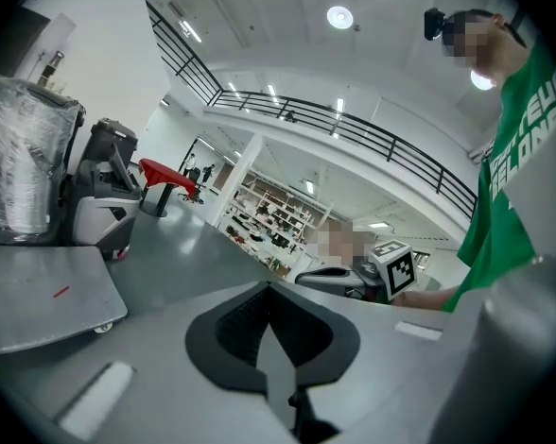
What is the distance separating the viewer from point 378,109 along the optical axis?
259.6cm

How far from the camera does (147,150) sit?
3.373 m

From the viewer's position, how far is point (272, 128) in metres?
2.759

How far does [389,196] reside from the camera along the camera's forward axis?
7.677ft

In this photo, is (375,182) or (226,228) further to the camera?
(226,228)

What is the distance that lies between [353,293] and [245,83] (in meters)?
8.728

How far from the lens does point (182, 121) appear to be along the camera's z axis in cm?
386.5

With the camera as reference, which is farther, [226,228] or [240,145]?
[240,145]

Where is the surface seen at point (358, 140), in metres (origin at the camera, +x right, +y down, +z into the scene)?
(1.812, -1.780, 2.683)

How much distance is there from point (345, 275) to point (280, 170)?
583.9cm

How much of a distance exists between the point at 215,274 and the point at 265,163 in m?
5.032

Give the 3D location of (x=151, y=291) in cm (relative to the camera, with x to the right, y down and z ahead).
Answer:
(-103.6, 59.9, 88.4)

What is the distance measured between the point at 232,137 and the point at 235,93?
1667mm

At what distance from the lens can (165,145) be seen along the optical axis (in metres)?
3.832

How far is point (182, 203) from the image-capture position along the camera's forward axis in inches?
134.52

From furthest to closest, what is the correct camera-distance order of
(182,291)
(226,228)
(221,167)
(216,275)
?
(221,167)
(226,228)
(216,275)
(182,291)

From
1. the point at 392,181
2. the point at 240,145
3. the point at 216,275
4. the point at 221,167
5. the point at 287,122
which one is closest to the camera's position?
the point at 216,275

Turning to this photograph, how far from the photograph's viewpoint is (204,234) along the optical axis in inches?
102.22

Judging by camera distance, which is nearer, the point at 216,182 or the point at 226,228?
the point at 226,228

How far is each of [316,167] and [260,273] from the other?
3.129m

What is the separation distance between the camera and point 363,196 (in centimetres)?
378.3

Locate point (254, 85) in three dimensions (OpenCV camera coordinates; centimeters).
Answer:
(-101.4, -653.8, 513.9)

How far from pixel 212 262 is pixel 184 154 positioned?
5.197 meters
